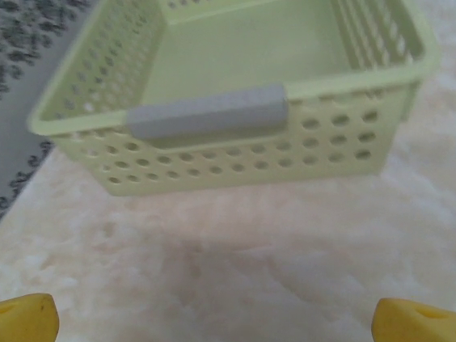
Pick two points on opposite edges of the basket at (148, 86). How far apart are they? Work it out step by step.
Physical size ≈ 20.4 cm
Edge pixels: (42, 97), (415, 97)
Apparent size = 415 − 42 = 373 px
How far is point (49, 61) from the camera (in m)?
0.374
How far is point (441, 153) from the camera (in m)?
0.197
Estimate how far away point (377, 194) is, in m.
0.192
